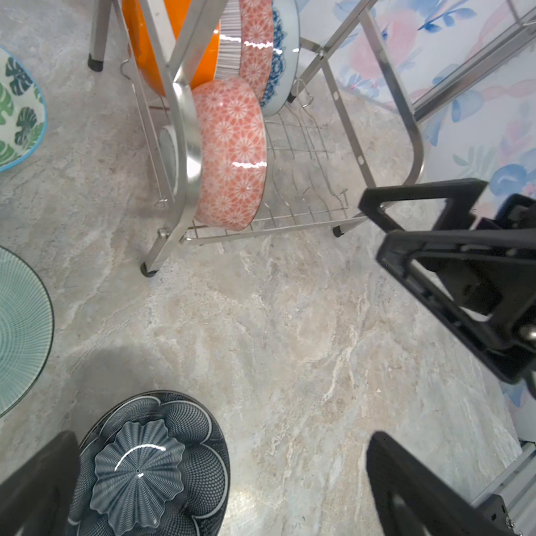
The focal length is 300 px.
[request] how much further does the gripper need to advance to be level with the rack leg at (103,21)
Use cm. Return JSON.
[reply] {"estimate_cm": 30.2}
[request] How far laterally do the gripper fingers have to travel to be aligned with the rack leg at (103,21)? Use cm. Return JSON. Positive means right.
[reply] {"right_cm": -11.4}
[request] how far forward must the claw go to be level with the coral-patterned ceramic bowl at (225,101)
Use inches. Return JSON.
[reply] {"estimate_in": 7.0}
